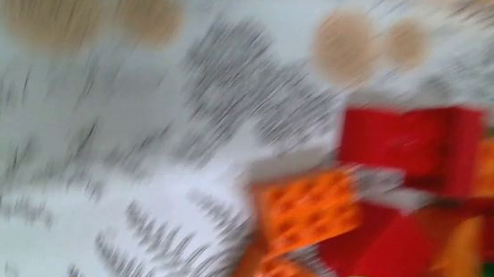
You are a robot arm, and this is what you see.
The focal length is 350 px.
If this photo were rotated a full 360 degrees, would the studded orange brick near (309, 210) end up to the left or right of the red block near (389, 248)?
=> left
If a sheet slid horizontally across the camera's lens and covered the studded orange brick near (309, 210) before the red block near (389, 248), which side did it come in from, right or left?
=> left
